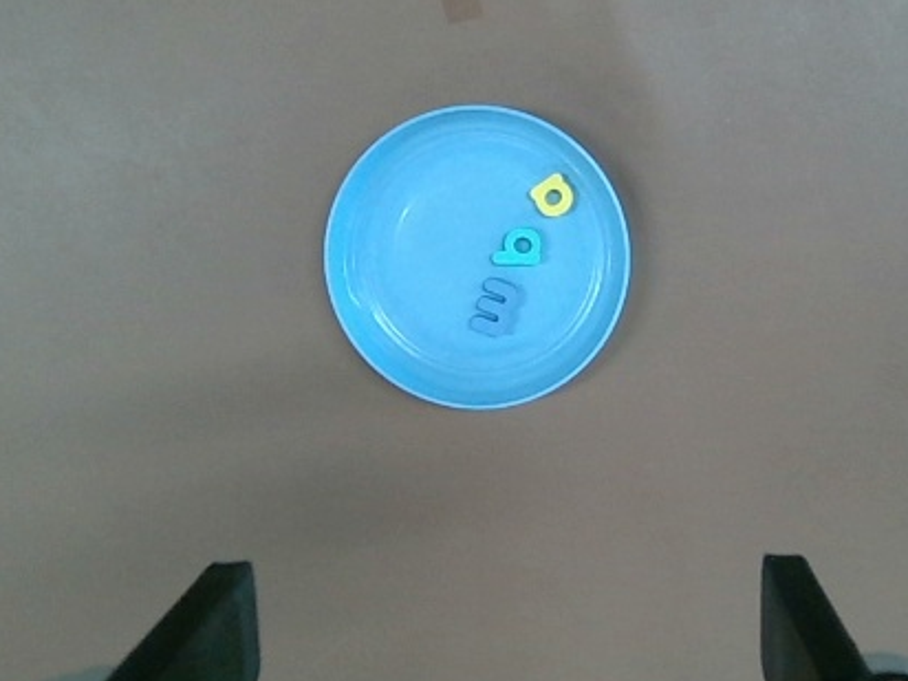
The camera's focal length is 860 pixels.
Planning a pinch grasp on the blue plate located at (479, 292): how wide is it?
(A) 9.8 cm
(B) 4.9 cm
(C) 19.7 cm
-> (C) 19.7 cm
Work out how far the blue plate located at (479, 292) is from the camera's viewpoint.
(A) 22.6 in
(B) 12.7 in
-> (A) 22.6 in
